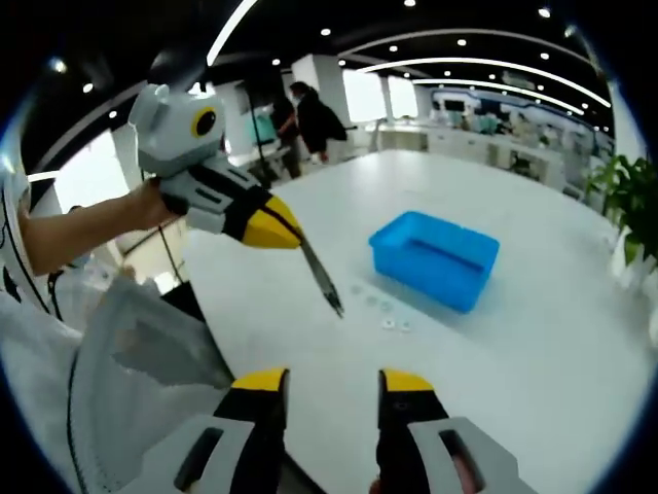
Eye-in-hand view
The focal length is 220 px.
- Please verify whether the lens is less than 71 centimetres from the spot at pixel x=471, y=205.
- Yes.
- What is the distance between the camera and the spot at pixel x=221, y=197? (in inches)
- Around 6.1 inches.
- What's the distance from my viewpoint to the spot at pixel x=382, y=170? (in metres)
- It's about 0.761 metres away.
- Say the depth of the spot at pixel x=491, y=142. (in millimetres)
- About 1702 millimetres.
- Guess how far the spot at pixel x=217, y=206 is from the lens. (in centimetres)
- Looks like 14.8 centimetres.
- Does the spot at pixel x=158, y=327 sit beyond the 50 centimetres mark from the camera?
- No.
